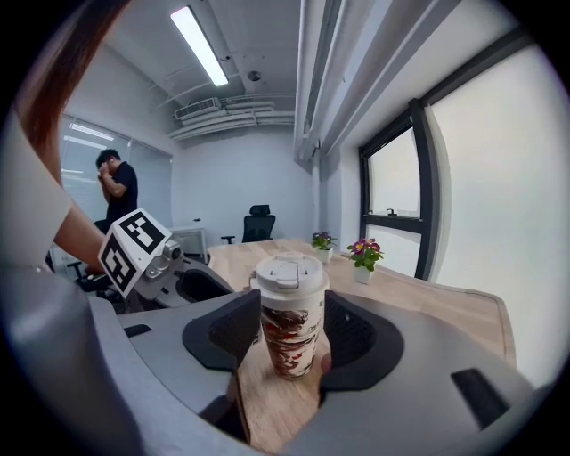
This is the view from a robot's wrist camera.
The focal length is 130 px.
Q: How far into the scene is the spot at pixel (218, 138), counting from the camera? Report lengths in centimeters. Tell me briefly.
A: The spot at pixel (218, 138) sits 242.5 cm from the camera.
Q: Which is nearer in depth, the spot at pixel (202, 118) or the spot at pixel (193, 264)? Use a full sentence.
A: Looking at the spot at pixel (202, 118) and the spot at pixel (193, 264), what sits nearer the lens is the spot at pixel (193, 264).
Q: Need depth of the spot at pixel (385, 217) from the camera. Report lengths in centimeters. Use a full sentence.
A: The spot at pixel (385, 217) appears at a camera distance of 115.0 cm.
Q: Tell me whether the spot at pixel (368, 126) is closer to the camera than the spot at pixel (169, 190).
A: yes
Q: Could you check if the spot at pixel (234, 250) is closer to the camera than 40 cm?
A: no
